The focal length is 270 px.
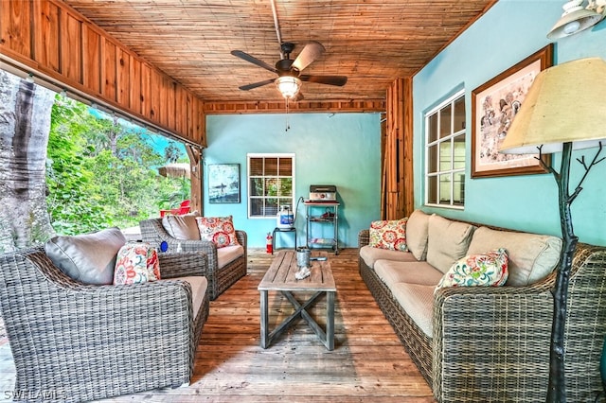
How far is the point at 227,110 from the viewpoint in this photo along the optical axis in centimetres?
541

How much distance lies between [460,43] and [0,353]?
4862mm

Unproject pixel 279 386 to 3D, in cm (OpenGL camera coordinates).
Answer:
(-14, -114, -165)

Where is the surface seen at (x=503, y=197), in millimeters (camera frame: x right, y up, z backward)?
(1675, 36, -2242)

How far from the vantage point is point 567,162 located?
3.32 feet

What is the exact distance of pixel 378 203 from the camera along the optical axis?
217 inches

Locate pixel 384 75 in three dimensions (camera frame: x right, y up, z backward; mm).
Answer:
(1248, 1926, -4086)

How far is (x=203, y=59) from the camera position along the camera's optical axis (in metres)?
3.47

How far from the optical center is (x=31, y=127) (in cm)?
252

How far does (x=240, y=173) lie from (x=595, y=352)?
5.23 m

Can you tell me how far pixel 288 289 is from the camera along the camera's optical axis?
1975mm

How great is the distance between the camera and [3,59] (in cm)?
188

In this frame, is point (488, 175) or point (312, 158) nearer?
point (488, 175)

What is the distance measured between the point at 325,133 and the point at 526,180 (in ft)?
12.8

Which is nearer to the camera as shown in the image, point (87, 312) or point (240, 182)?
point (87, 312)

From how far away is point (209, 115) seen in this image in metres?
5.52

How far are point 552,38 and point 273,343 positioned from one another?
9.16 ft

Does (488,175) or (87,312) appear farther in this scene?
(488,175)

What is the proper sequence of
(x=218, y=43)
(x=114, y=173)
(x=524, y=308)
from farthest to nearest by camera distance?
1. (x=114, y=173)
2. (x=218, y=43)
3. (x=524, y=308)

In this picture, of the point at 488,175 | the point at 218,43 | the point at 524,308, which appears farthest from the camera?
the point at 218,43

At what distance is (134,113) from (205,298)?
7.98 feet

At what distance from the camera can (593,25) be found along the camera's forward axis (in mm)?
1475

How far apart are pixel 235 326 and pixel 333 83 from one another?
271cm
